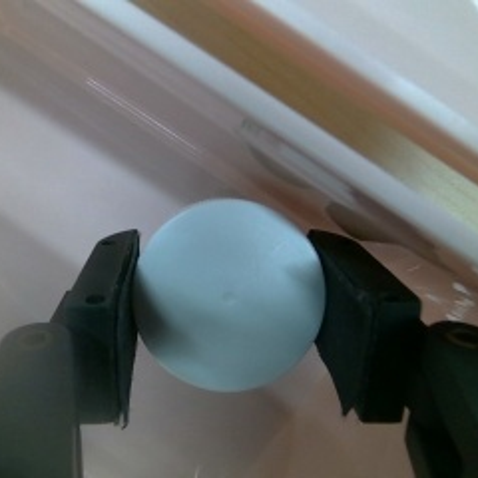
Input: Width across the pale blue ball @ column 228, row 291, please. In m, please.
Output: 0.039 m.
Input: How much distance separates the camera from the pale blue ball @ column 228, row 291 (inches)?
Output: 3.4 in.
